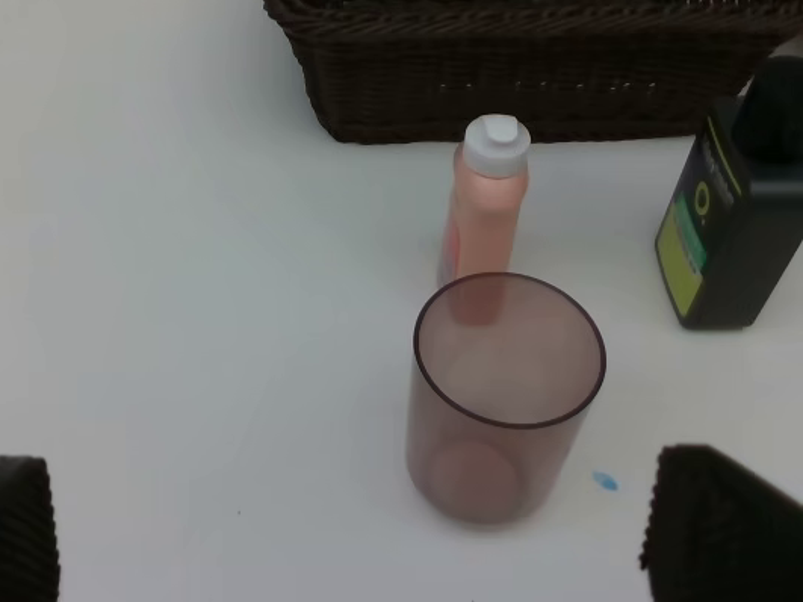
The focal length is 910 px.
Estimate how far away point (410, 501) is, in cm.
40.6
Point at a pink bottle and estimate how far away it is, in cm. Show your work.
Pixel: (486, 212)
Edge pixels: (451, 197), (520, 206)
Size in pixels = sqrt((520 - 451)^2 + (206 - 197)^2) = 70 px
Real size: about 3.2 cm
Depth = focal length * real size / size in pixels = 910 * 3.2 / 70 = 41.6 cm
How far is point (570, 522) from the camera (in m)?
0.400
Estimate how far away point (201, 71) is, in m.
0.596
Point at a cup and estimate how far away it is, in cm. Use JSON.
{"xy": [504, 395], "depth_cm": 40.6}
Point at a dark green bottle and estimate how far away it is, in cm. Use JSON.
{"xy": [731, 229], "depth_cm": 40.4}
